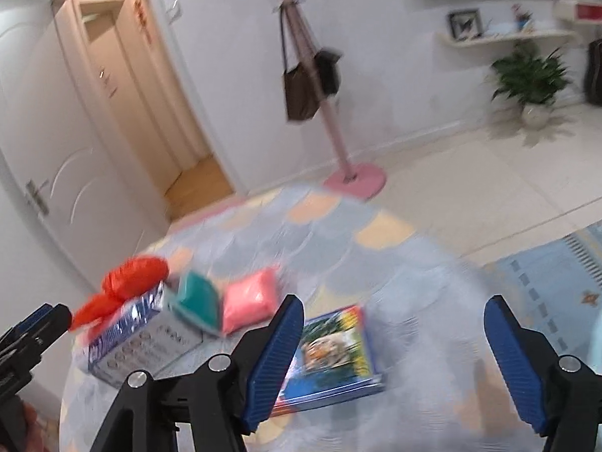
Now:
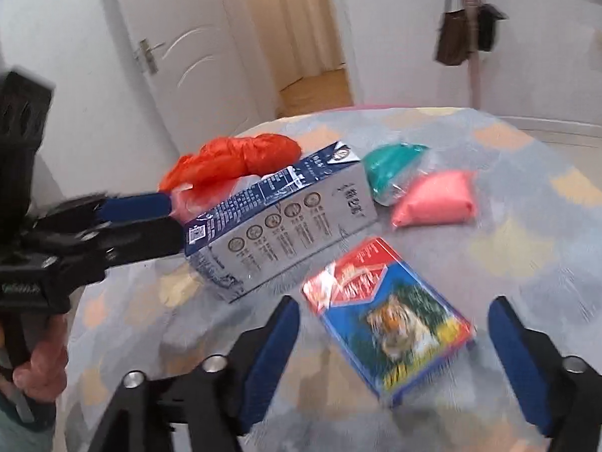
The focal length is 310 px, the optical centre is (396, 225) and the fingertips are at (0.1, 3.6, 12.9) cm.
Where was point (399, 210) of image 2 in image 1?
[224, 322]
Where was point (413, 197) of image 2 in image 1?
[229, 309]
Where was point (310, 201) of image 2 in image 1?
[144, 336]
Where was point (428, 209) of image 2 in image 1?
[241, 316]
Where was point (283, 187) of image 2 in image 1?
[131, 323]
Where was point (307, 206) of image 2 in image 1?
[144, 339]
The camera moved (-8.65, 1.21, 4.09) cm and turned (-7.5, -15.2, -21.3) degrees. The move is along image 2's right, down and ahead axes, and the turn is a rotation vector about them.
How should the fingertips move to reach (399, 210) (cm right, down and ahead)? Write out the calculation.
Same point in image 1: (224, 322)
Lens distortion: too large to triangulate
Depth ≈ 21.1 cm
Right of the camera = (x - centre x) · depth / focal length = (399 - 396) · 21.1 / 310 = 0.2 cm
Down from the camera = (y - centre y) · depth / focal length = (210 - 225) · 21.1 / 310 = -1.0 cm
Offset = (right, down, depth) - fingertips = (0.2, -1.0, 21.1) - (0.1, 3.6, 12.9) = (0.1, -4.6, 8.2) cm
Is that point where the fingertips would close? no
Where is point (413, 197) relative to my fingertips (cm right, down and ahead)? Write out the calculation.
Same point in image 1: (229, 309)
Lens distortion: too large to triangulate
Depth ≈ 21.0 cm
Right of the camera = (x - centre x) · depth / focal length = (413 - 396) · 21.0 / 310 = 1.2 cm
Down from the camera = (y - centre y) · depth / focal length = (197 - 225) · 21.0 / 310 = -1.9 cm
Offset = (right, down, depth) - fingertips = (1.2, -1.9, 21.0) - (0.1, 3.6, 12.9) = (1.1, -5.5, 8.1) cm
Is that point where the fingertips would close? no
